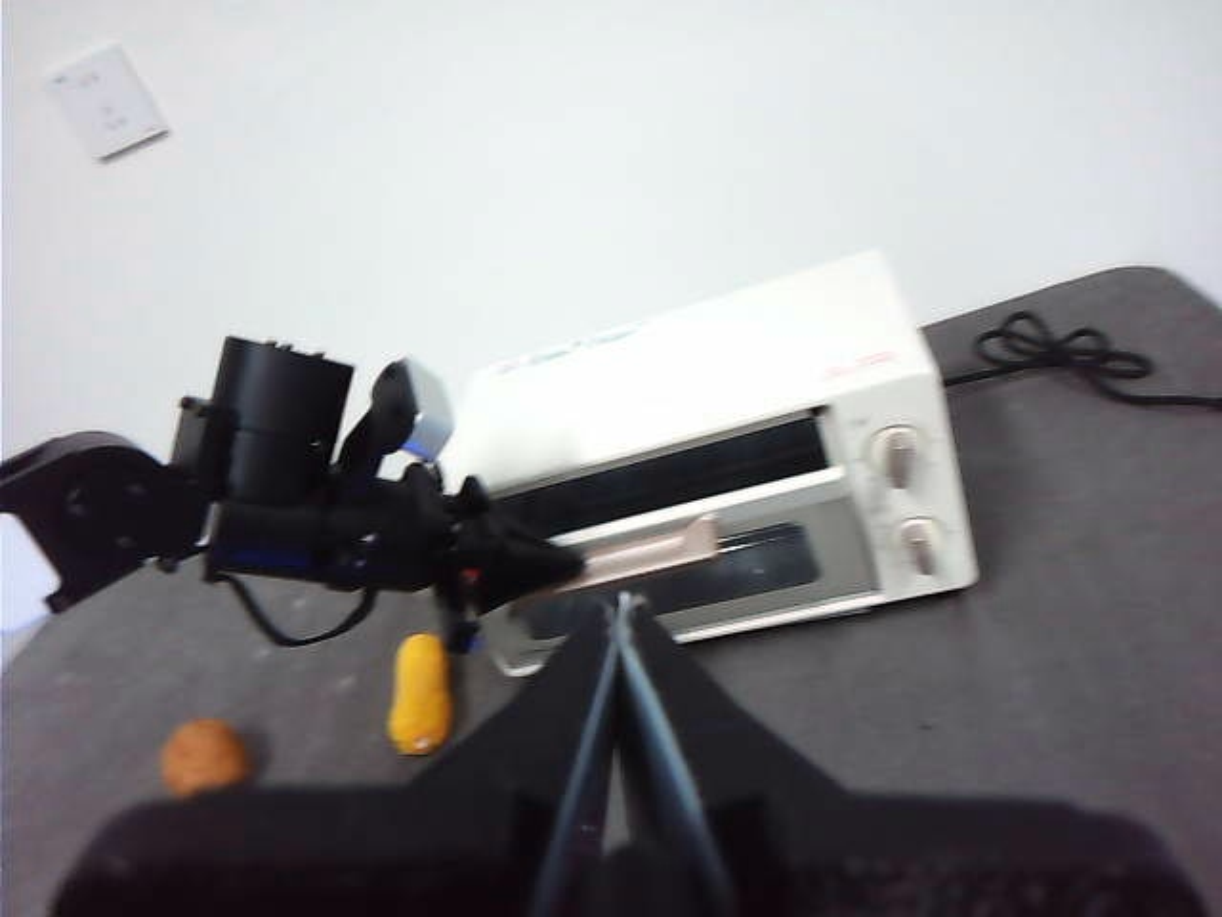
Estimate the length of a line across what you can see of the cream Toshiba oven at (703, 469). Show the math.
Actual size ≈ 25.7 cm
Edge pixels: (665, 313), (743, 628)
Size in pixels = √((743 - 665)² + (628 - 313)²) = 325 px
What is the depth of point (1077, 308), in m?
0.891
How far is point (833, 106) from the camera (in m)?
0.851
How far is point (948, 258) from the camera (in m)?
0.931
